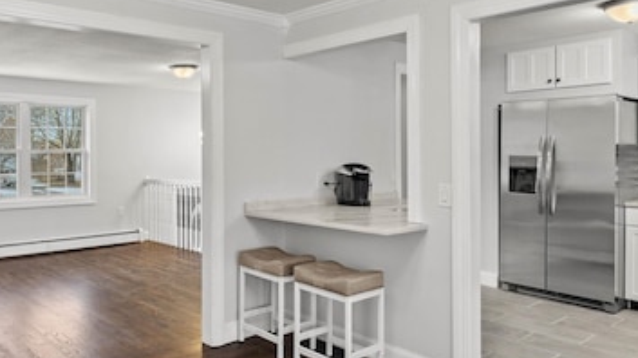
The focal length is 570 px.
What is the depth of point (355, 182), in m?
4.230
